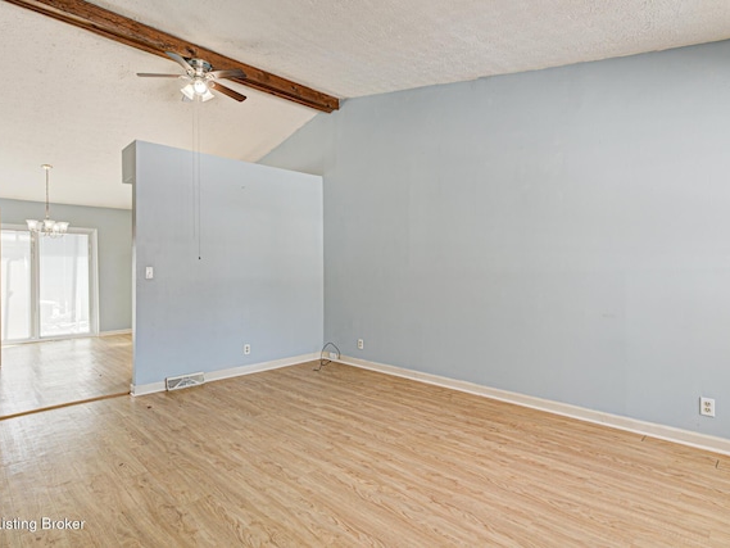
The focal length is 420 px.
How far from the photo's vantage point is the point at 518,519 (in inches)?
87.8

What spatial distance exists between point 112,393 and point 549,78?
17.0 ft

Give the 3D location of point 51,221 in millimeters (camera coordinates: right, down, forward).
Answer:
(-5482, -920, 7270)

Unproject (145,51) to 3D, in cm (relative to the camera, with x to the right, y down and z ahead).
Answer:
(-209, -211, 398)

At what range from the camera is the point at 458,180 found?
4488mm

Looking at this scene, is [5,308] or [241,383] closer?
[241,383]

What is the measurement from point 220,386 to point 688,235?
4.41 metres

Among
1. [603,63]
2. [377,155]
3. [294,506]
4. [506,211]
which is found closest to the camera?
[294,506]

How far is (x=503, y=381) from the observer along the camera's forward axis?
4.15 m

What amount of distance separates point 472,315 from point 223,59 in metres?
3.67

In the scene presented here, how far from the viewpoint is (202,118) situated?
5378mm

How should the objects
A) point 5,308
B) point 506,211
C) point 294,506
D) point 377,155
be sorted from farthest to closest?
1. point 5,308
2. point 377,155
3. point 506,211
4. point 294,506

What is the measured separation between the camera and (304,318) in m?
5.69

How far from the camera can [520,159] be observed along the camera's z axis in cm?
402

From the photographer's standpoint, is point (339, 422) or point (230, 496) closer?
point (230, 496)

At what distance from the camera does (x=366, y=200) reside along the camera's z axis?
538 centimetres

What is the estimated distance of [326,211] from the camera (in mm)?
5885

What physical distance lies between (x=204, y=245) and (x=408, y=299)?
240 cm

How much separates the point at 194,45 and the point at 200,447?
12.0 feet

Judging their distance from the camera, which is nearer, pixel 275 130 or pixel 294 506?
pixel 294 506

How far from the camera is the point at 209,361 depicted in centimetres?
476

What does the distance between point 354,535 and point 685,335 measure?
2.78m

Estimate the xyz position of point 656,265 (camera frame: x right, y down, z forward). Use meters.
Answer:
(2.21, -0.07, 3.30)
